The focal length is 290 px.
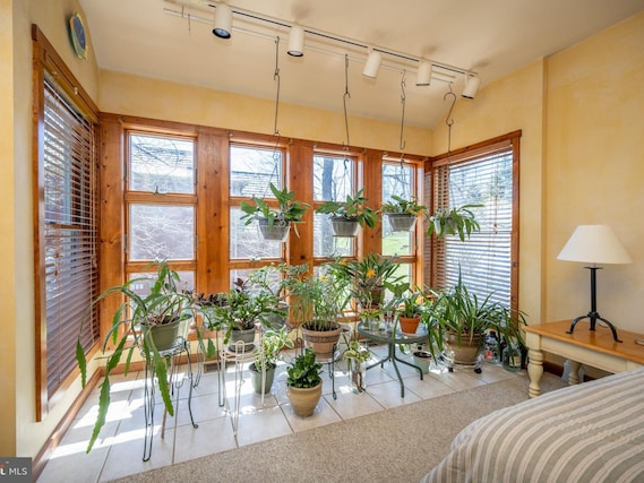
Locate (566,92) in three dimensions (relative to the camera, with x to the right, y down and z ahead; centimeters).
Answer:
(207, -126, 254)

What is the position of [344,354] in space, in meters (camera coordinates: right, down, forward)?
(0.17, 0.88, 2.29)

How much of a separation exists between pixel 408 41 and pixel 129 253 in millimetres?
2998

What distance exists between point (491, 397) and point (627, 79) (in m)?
2.54

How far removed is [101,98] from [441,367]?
150 inches

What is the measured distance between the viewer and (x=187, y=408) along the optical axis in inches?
80.7

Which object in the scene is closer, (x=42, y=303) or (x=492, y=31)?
(x=42, y=303)

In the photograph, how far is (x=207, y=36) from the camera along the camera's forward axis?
2369mm

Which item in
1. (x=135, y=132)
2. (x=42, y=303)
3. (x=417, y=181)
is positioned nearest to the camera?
(x=42, y=303)

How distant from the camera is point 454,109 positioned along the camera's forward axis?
3.43 meters

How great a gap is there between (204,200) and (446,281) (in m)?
2.86

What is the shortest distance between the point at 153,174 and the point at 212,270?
1.03m

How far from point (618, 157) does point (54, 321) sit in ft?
13.1

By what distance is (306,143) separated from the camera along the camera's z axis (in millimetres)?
3120

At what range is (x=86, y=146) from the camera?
2267 millimetres

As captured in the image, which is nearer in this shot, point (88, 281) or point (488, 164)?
point (88, 281)

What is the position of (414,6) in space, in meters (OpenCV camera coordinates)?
(0.66, -1.68, 2.11)

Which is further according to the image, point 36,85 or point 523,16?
point 523,16

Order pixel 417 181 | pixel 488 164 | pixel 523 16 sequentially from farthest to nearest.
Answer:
1. pixel 417 181
2. pixel 488 164
3. pixel 523 16

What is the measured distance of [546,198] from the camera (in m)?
2.68

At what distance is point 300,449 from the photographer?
1.68 meters

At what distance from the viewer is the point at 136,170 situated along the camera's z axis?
2618 millimetres

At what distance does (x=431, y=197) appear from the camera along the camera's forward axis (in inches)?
147
